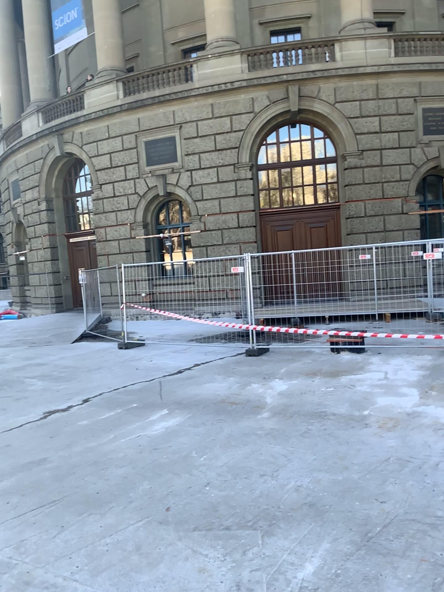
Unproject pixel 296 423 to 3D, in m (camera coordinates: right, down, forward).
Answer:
(0.76, 1.36, 5.00)

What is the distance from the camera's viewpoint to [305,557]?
2684 mm

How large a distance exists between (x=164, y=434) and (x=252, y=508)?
5.84 ft

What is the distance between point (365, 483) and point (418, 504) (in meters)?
0.42

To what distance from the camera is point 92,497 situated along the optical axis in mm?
3529

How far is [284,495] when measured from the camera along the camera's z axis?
11.2ft

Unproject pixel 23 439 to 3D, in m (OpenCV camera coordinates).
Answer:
(-1.99, 1.51, 4.93)

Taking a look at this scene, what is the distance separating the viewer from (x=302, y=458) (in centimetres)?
409

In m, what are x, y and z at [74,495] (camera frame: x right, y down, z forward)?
(-1.07, 1.50, 3.58)

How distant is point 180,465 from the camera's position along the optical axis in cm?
407

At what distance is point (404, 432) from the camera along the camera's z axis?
456 cm

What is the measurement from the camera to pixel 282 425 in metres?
4.95

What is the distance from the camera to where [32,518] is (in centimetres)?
327

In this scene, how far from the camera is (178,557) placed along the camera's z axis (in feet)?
8.96
